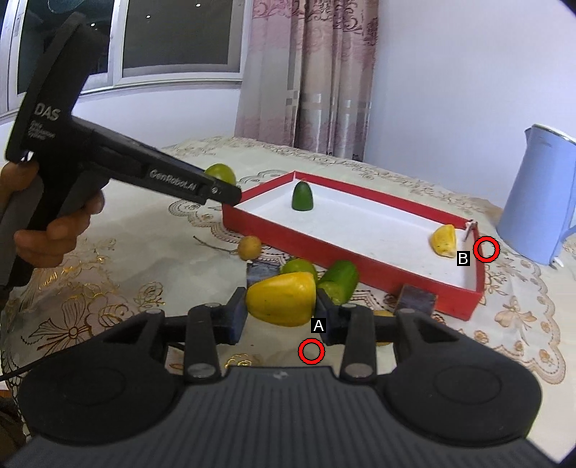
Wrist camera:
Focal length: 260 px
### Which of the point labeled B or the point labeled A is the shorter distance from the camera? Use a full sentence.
The point labeled B and the point labeled A differ in depth, and the closer of them is the point labeled A.

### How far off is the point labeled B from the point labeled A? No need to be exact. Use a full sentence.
The straight-line distance between the point labeled A and the point labeled B is 34 cm.

